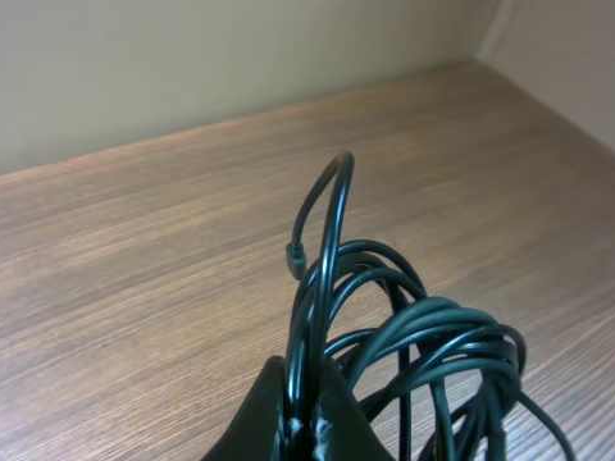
(1) What is the direct line distance between the surface at (447, 145) and the surface at (1, 265)? Roughly is fine. Tell me briefly.
Solution: I get 63 cm.
(2) What is the direct line distance between the surface at (205, 226) and the surface at (144, 177)? Roughly is fine. Tell me briefly.
Solution: I get 12 cm.
(3) What is the direct line distance between the surface at (65, 296) and the surface at (495, 156)? Roughly is fine. Tell me briefly.
Solution: I get 63 cm.
